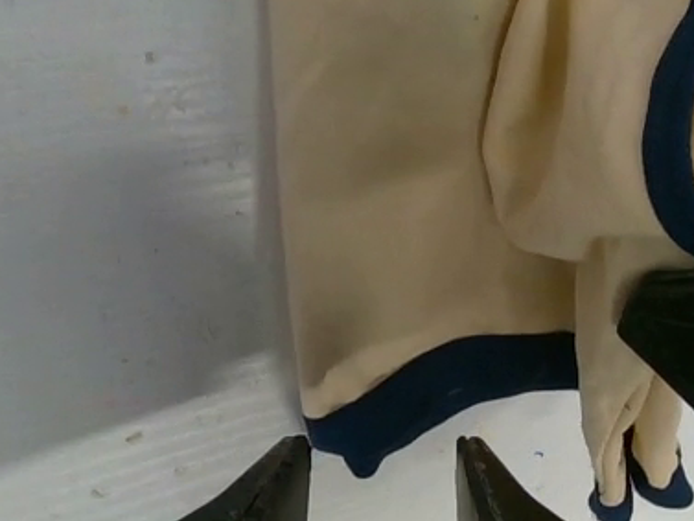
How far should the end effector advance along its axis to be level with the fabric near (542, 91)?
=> About 5.6 centimeters.
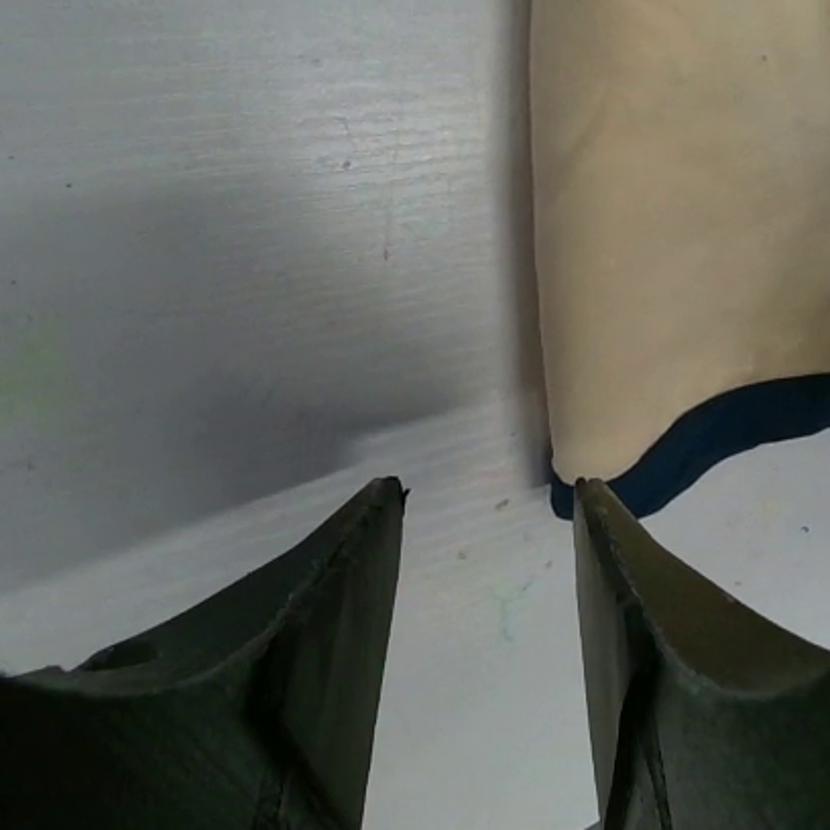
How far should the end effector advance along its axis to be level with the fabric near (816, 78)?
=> About 7.1 centimeters.
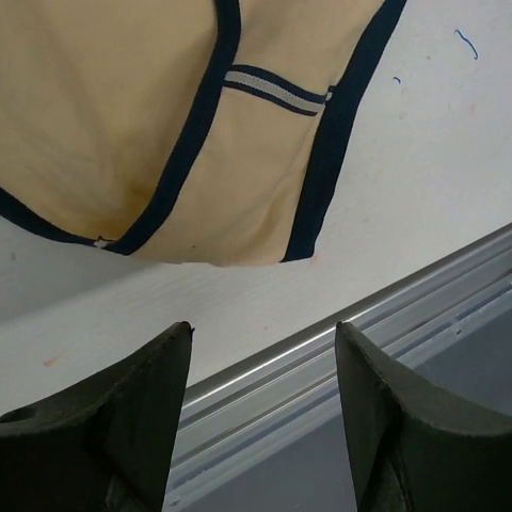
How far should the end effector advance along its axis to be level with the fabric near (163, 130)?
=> About 5.5 centimeters.
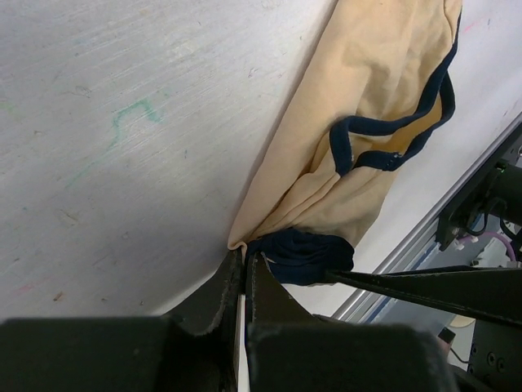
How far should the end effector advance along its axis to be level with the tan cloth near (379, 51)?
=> About 5.7 centimeters.
